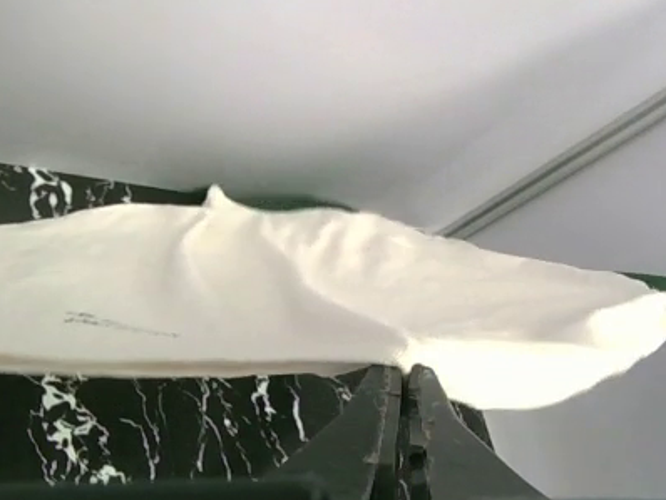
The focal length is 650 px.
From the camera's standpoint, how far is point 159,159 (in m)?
0.744

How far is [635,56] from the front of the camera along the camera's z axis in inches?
29.43

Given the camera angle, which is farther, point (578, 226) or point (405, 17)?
point (578, 226)

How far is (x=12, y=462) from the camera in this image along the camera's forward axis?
1.844 ft

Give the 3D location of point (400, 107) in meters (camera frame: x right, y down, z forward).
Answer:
(0.078, -0.160, 0.745)

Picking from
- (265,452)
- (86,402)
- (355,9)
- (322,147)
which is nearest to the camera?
(355,9)

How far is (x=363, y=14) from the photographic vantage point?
1.935ft

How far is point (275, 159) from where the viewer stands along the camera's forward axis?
31.28 inches

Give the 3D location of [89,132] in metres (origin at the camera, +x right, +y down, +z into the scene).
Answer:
(-0.234, -0.112, 0.671)

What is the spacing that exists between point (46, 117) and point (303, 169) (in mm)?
298

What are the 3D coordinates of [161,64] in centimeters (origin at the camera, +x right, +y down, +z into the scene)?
(-14.8, -16.1, 60.1)

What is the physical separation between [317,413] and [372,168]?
32.3 cm

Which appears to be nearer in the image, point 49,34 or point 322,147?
point 49,34

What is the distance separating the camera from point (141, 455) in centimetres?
63.0

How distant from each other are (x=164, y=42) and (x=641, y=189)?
0.653 meters

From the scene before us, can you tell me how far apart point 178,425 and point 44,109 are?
1.056 feet

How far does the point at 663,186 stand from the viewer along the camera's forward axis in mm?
856

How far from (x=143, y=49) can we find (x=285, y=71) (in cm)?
13.1

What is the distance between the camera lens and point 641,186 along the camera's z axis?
0.878m

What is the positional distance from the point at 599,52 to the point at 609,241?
0.297 metres

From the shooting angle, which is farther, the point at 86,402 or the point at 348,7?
the point at 86,402

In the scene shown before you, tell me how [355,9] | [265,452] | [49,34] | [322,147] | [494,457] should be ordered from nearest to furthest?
[494,457], [49,34], [355,9], [265,452], [322,147]

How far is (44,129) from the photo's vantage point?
25.79 inches
